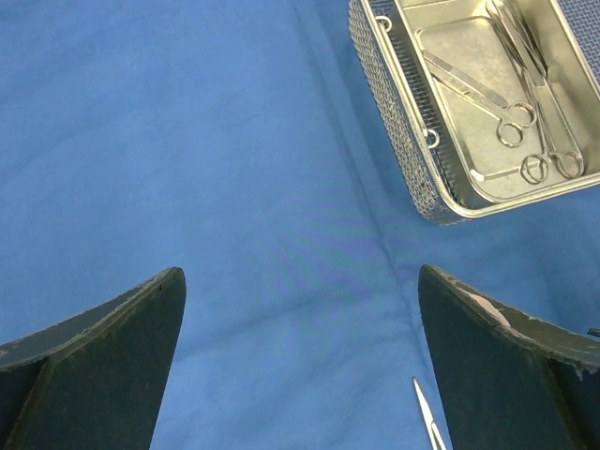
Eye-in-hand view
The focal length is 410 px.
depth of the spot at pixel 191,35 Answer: 399 mm
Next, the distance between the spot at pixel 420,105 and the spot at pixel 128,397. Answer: 312 mm
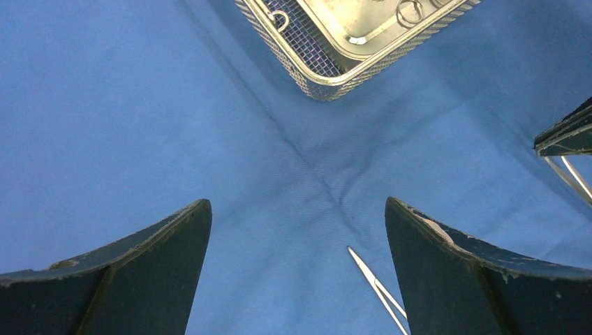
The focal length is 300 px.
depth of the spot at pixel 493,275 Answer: 65 mm
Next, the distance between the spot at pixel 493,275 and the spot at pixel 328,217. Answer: 212 mm
